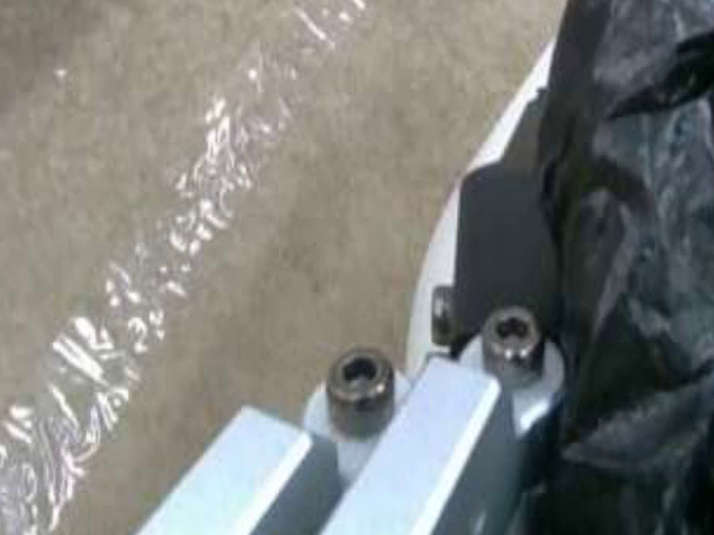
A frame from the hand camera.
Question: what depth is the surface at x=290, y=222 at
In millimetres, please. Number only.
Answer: 504

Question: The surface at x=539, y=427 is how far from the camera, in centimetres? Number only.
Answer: 9.4

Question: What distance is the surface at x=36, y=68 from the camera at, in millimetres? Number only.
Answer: 512

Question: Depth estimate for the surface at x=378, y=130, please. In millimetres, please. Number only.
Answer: 537

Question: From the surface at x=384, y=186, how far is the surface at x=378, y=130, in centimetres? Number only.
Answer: 3.3

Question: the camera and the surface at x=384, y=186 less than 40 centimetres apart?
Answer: No.

